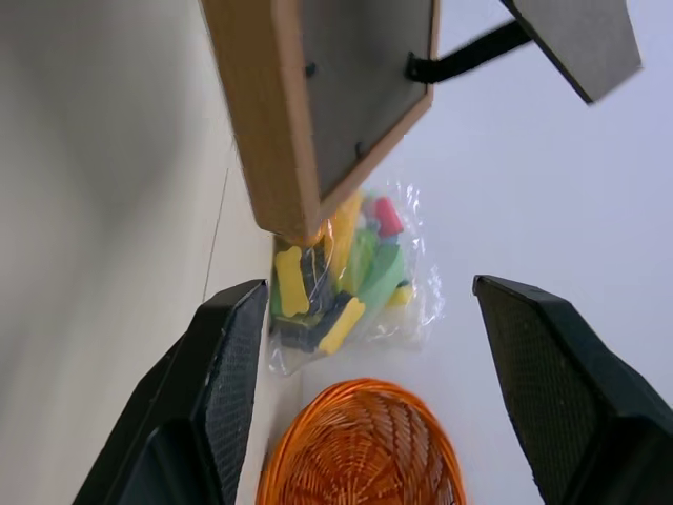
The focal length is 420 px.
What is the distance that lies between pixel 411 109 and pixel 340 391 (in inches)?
12.88

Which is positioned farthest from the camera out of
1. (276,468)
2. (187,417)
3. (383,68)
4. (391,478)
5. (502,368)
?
(391,478)

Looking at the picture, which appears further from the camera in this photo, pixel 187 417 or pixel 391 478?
pixel 391 478

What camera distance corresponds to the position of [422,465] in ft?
1.685

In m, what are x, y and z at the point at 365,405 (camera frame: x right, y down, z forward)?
(0.040, 0.182, 0.490)

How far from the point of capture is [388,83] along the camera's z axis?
17.9 cm

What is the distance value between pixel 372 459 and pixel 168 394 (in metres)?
0.512

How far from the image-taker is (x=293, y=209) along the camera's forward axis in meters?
0.135

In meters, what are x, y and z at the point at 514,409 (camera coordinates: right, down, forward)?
(0.038, 0.033, 0.085)

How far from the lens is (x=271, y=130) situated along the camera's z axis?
0.117 m

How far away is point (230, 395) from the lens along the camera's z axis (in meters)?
0.072

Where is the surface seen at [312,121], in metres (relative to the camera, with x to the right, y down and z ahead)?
(-0.006, -0.039, 0.124)

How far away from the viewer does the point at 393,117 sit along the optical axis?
0.194 meters

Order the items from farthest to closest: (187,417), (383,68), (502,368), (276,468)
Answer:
1. (276,468)
2. (383,68)
3. (502,368)
4. (187,417)

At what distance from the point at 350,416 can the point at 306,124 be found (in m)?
0.434

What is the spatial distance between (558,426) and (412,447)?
1.631 feet

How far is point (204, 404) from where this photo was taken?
0.062 metres

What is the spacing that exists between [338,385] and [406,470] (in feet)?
0.552

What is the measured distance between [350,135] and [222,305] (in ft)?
0.327

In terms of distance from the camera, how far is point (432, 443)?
504mm

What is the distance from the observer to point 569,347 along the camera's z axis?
67 millimetres

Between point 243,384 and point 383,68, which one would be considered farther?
point 383,68
